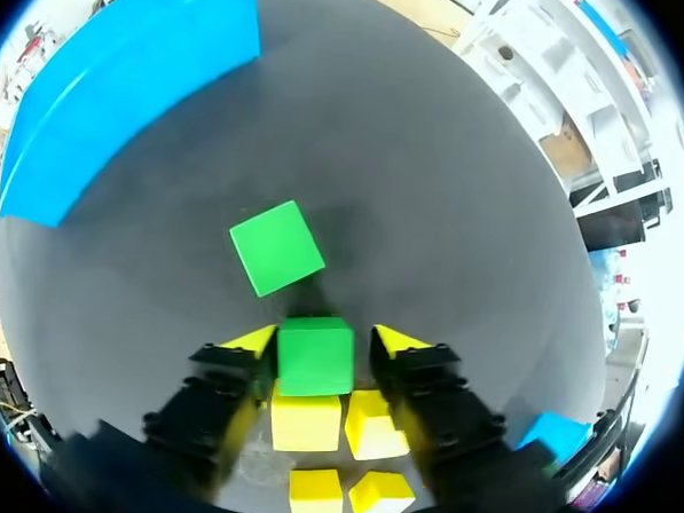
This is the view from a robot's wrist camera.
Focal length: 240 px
Q: Locate a green cube and estimate the distance from the camera (centimeters).
A: (316, 357), 8.8 cm
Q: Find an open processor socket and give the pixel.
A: I'd need a view that shows the open processor socket, and this one doesn't.
